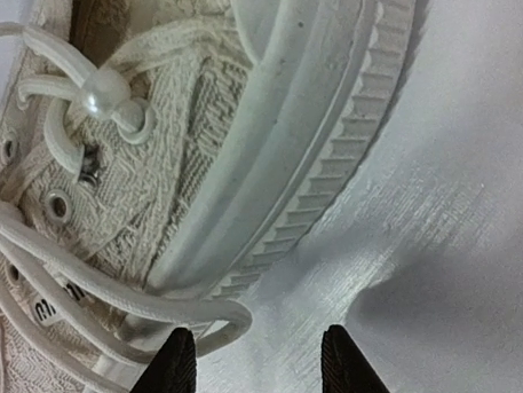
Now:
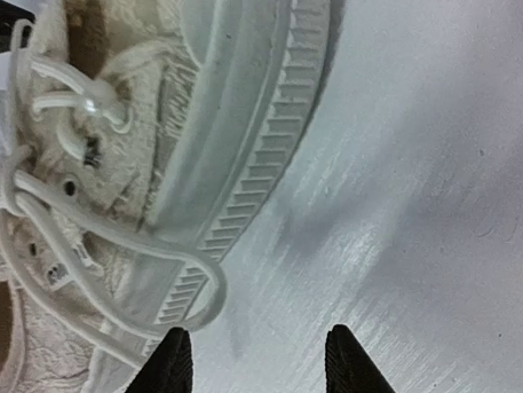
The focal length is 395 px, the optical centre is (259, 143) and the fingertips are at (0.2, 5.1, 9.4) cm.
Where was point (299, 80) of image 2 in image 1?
[374, 92]
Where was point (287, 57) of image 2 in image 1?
[367, 61]
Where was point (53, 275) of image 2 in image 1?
[41, 309]
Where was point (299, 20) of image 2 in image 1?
[386, 13]
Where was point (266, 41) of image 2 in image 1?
[346, 37]
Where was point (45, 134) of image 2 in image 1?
[29, 130]
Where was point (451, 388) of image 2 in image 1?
out of view
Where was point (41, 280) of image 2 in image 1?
[28, 309]
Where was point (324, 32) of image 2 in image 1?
[407, 33]
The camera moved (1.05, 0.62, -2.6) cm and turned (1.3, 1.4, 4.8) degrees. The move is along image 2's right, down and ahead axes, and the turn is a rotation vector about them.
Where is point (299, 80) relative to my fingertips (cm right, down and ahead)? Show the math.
In image 1: (374, 92)
Lens distortion: small
Corrected for the turn = (374, 92) rotated by (-1.3, -1.4, -4.8) degrees = (359, 92)
Shift in x = 359 − 299 = 60 px
Pixels from centre = 359 − 259 = 100 px
Depth = (focal length × move right − pixels from centre × move ahead) / shift = (395 × 1.05 − 100 × (-2.6)) / 60 = (414.75 − (-260)) / 60 = 674.75 / 60 = 11.2 cm
Right of the camera = (x − centre x) × depth / focal length = (299 − 259) × 11.2 / 395 = 1.1 cm
Down from the camera = (y − centre y) × depth / focal length = (80 − 143) × 11.2 / 395 = -1.8 cm
From the fingertips = (right, down, depth) − fingertips = (1.1, -1.8, 11.2) − (0.2, 5.1, 9.4) = (0.9, -6.9, 1.8) cm
Would closing now pinch that exact spot? no
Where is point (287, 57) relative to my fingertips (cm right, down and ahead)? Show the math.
In image 1: (367, 61)
Lens distortion: small
Corrected for the turn = (367, 61) rotated by (-1.3, -1.4, -4.8) degrees = (349, 63)
Shift in x = 349 − 287 = 62 px
Pixels from centre = 349 − 259 = 90 px
Depth = (focal length × move right − pixels from centre × move ahead) / shift = (395 × 1.05 − 90 × (-2.6)) / 62 = (414.75 − (-234)) / 62 = 648.75 / 62 = 10.5 cm
Right of the camera = (x − centre x) × depth / focal length = (287 − 259) × 10.5 / 395 = 0.7 cm
Down from the camera = (y − centre y) × depth / focal length = (57 − 143) × 10.5 / 395 = -2.3 cm
From the fingertips = (right, down, depth) − fingertips = (0.7, -2.3, 10.5) − (0.2, 5.1, 9.4) = (0.5, -7.4, 1.1) cm
Would closing now pinch that exact spot? no
